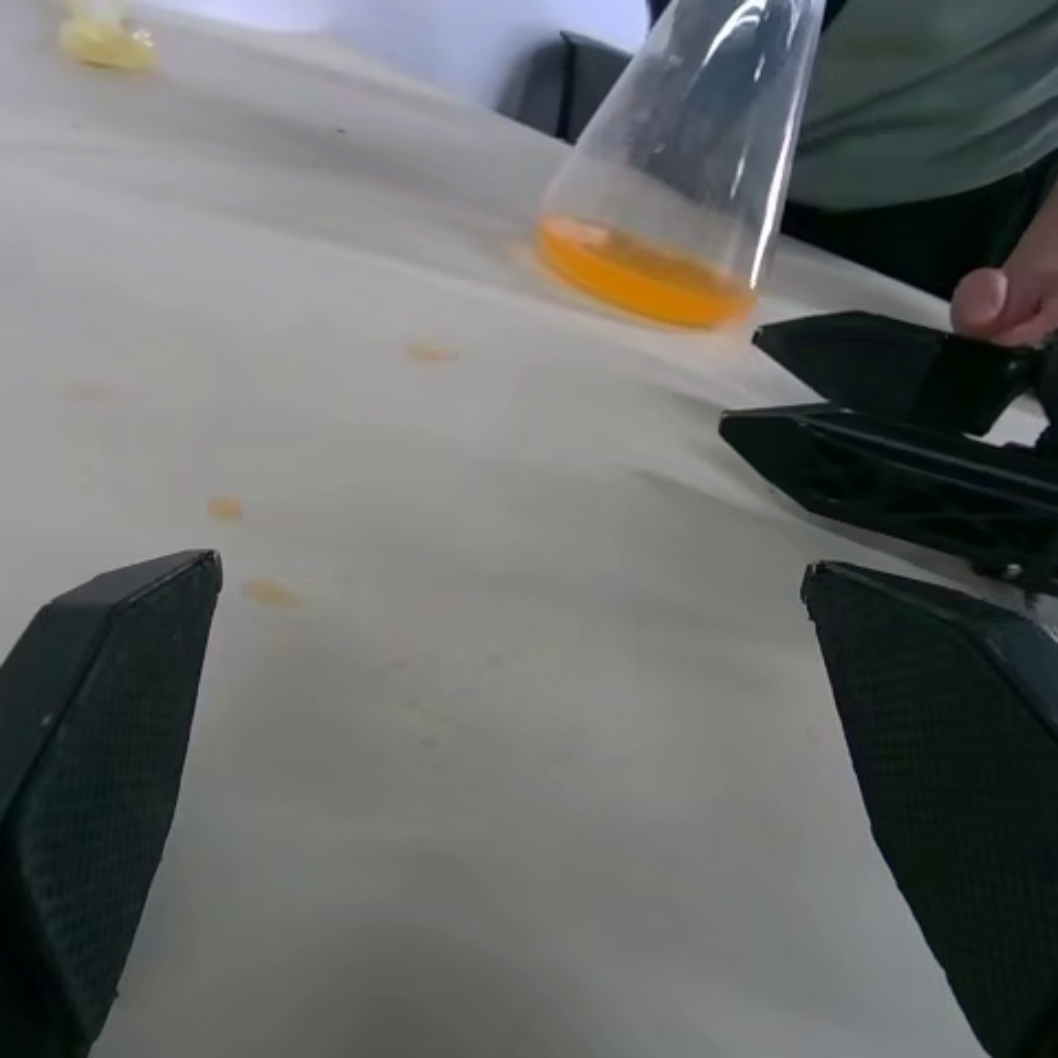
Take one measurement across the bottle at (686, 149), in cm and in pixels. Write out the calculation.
Real size ≈ 7.9 cm
Opposite edges: (586, 127), (788, 172)
Size in pixels = sqrt((788 - 586)^2 + (172 - 127)^2) = 207 px
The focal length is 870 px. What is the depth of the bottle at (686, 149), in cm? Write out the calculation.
Depth = focal length * real size / size in pixels = 870 * 7.9 / 207 = 33.2 cm
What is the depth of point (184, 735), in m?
0.087
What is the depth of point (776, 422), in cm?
19.6
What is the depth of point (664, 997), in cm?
9.3
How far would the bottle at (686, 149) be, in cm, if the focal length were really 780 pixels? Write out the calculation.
Depth = focal length * real size / size in pixels = 780 * 7.9 / 207 = 29.8 cm
